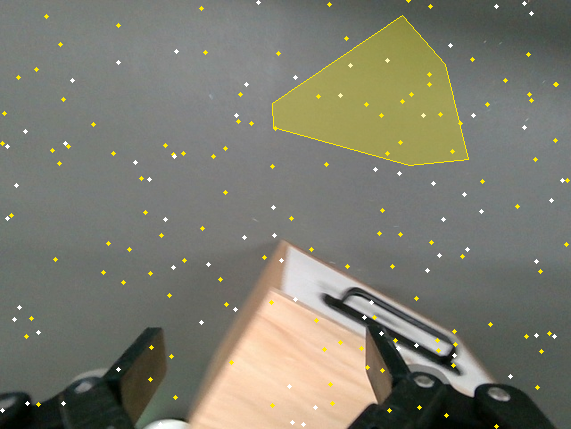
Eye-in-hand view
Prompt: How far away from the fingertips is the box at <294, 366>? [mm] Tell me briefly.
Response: 248 mm away.

